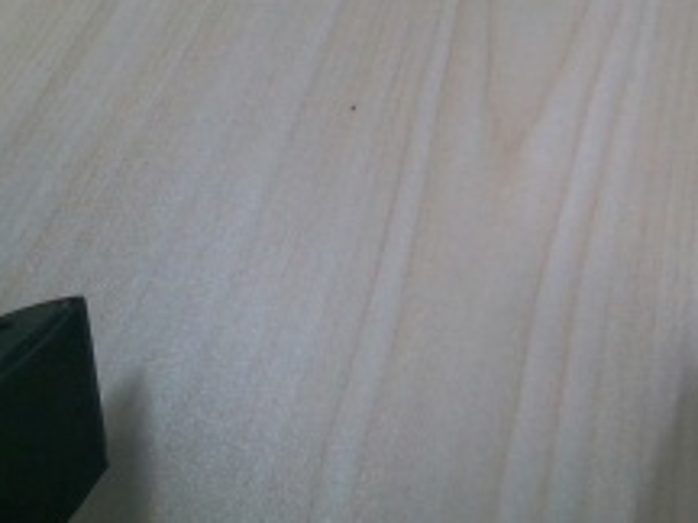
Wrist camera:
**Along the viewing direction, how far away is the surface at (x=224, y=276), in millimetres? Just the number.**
110

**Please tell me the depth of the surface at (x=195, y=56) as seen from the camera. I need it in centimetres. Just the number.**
13.1

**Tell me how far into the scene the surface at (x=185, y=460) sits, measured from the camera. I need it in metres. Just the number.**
0.096

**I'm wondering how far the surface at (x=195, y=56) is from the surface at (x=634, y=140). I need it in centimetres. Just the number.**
8.1

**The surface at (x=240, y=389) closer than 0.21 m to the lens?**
Yes.

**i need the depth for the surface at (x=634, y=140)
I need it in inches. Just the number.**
4.8

